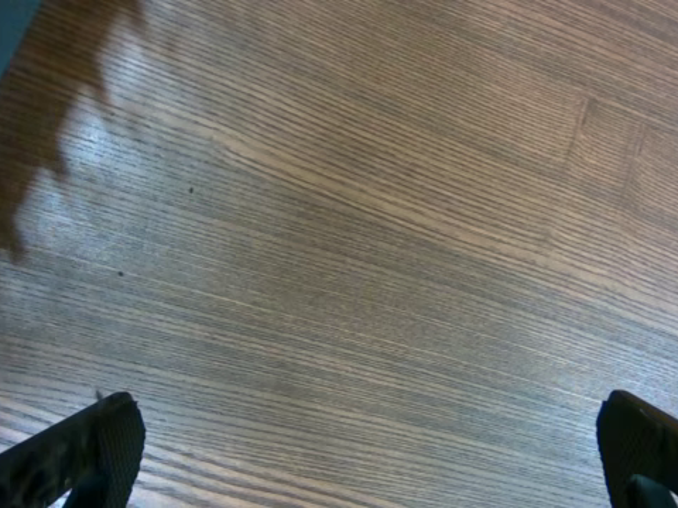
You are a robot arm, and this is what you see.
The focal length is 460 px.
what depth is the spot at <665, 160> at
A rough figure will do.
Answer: Approx. 9 inches.
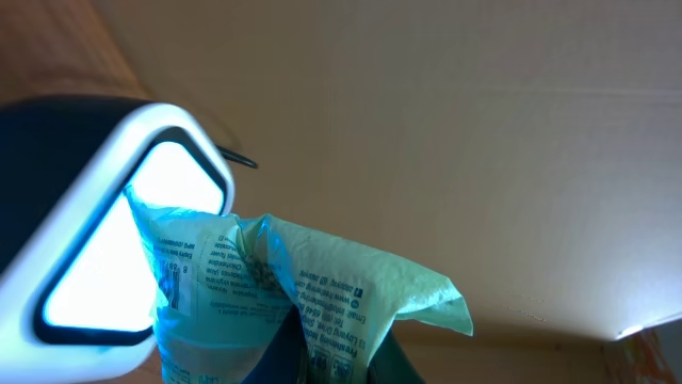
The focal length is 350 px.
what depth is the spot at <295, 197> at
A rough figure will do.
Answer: Approx. 14 inches.
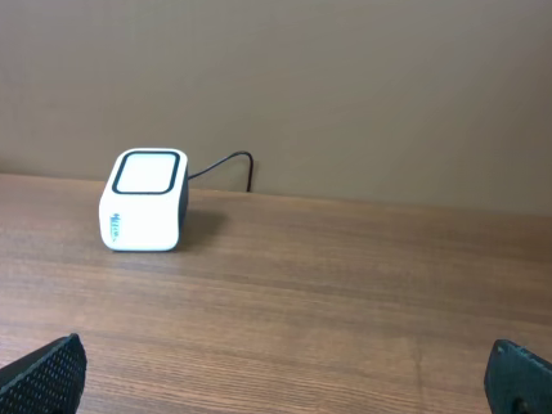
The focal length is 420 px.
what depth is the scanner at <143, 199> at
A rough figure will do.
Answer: Approx. 19 inches.
